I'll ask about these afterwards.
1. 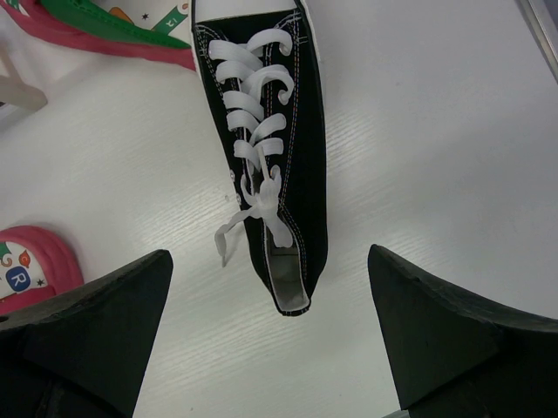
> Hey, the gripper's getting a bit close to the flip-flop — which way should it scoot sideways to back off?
right
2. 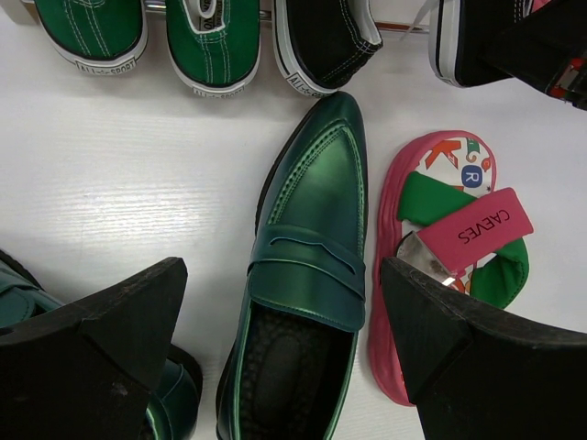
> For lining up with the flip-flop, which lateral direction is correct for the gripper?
right
